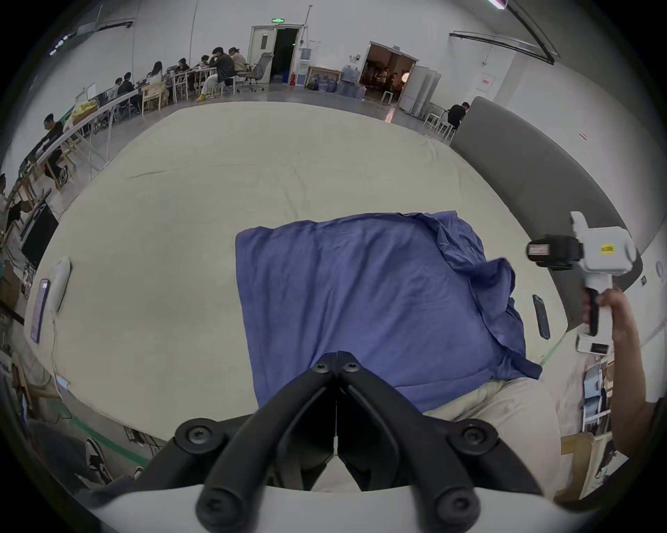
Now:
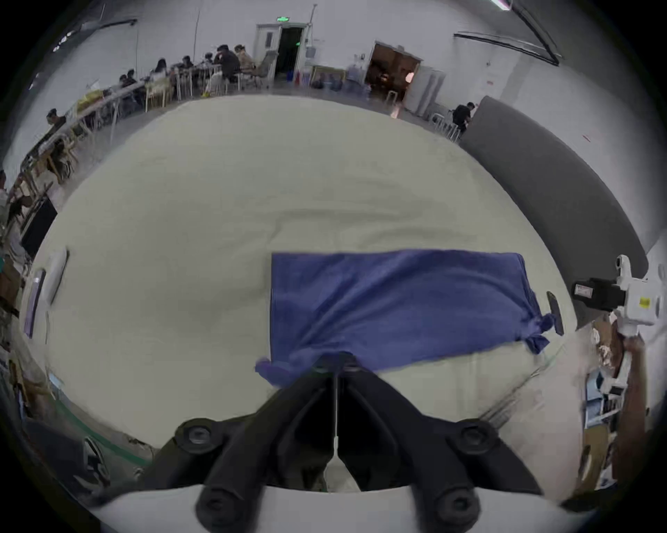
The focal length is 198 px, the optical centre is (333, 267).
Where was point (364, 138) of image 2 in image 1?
[348, 146]
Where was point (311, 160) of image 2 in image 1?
[291, 174]
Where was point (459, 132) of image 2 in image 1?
[454, 132]
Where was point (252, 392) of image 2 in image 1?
[231, 384]
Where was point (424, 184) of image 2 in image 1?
[403, 192]
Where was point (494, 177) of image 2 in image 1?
[484, 178]
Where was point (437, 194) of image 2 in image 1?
[416, 201]
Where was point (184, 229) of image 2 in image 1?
[176, 245]
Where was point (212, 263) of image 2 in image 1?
[200, 276]
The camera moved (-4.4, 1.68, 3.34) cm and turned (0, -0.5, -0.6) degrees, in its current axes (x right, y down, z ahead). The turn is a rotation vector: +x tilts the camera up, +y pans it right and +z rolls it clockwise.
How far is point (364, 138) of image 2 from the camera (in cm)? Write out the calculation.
Match in image 1: (348, 146)
Lens distortion: too large to triangulate
Depth by eye ≈ 58.4 cm
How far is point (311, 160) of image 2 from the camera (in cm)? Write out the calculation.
Match in image 1: (291, 174)
Lens distortion: too large to triangulate
Depth by eye ≈ 41.1 cm
